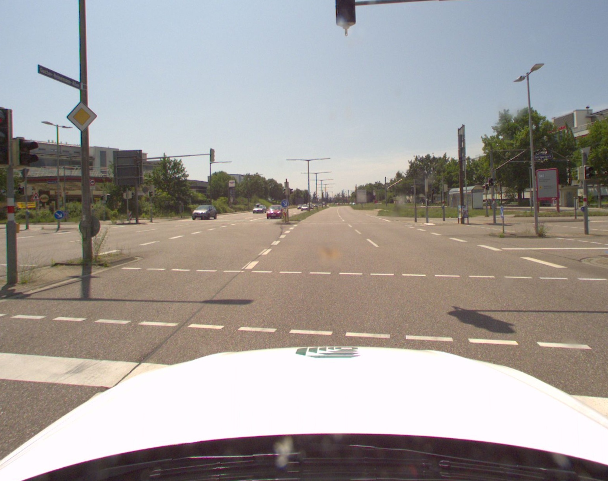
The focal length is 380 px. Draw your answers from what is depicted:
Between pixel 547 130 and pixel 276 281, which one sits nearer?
pixel 276 281

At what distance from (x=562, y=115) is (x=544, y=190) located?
44706 mm

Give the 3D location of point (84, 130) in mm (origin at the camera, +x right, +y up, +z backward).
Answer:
(-5864, 2934, -10247)

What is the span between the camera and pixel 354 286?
281 inches

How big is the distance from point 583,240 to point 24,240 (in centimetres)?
2419

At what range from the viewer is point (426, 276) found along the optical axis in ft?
26.0

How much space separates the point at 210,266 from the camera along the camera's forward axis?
9.96 metres

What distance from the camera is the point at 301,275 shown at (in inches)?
327

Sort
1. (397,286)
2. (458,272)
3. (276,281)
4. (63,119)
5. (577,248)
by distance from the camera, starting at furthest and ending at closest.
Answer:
(577,248) → (63,119) → (458,272) → (276,281) → (397,286)

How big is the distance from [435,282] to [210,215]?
120 feet

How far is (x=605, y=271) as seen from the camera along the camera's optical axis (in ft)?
26.6

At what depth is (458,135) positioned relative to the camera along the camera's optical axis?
2506 cm

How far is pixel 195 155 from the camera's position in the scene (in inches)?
1340

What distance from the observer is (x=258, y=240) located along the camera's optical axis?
1688 cm

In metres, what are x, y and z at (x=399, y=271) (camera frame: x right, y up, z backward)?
(2.15, -0.66, -8.51)

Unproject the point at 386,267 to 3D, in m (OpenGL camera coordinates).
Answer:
(1.96, -0.62, -9.04)

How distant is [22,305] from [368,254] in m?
8.19

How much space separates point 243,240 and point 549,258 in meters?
11.5

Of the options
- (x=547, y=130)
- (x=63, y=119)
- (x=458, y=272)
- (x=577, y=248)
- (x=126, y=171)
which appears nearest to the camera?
(x=458, y=272)

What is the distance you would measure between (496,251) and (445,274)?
460 cm

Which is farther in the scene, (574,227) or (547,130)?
(547,130)

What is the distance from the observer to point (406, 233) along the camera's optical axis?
63.8 ft

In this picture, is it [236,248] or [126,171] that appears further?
[126,171]
